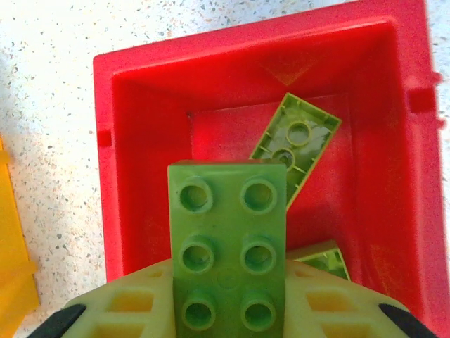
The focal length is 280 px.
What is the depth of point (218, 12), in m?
0.18
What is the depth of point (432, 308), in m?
0.08
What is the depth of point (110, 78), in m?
0.11
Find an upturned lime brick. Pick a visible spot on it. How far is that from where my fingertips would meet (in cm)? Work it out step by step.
Where the fingertips would meet: pixel (230, 274), depth ≈ 9.3 cm
Upturned lime brick: pixel (295, 151), depth ≈ 14.4 cm
Ahead = object depth − fingertip depth = 14.4 − 9.3 = 5.1 cm
Right of the fingertips ≈ 3.5 cm
Down from the fingertips ≈ -4.5 cm
Distance = √(ahead² + right² + down²) = √(5.1² + 3.5² + (-4.5)²) = 7.6 cm
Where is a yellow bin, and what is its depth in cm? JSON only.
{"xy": [10, 267], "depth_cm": 20.0}
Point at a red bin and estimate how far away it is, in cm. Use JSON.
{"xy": [148, 141], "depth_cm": 12.9}
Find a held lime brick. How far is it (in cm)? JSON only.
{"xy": [228, 239], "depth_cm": 6.9}
